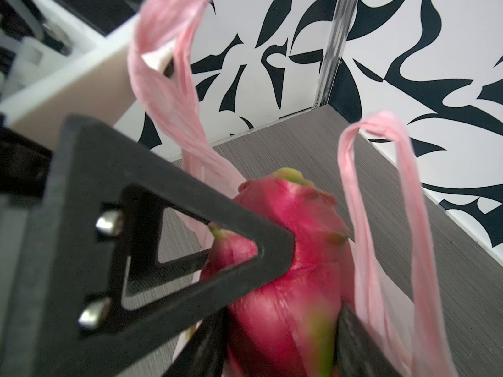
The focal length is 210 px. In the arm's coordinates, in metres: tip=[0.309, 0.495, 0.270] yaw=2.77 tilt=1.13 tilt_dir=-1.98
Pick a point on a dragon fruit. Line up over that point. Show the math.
Dragon fruit: pixel (282, 319)
Where the gripper would land: (277, 310)
Error right in the picture ~ 0.000 m
Error up in the picture ~ -0.006 m
Picture right, in the arm's axes = (cos(yaw), sin(yaw)) = (cos(2.77), sin(2.77)) = (-0.932, 0.363)
Picture up, in the arm's axes = (-sin(yaw), cos(yaw)) = (-0.363, -0.932)
Move = error right * picture right + error up * picture up = 0.000 * (-0.932, 0.363) + (-0.006) * (-0.363, -0.932) = (0.002, 0.006) m
Target = tip + move = (0.309, 0.495) + (0.002, 0.006) = (0.311, 0.501) m
Distance to move = sqrt(0.002**2 + 0.006**2) = 0.006 m
Lined up already (within 0.02 m)? 0.006 < 0.02, so yes
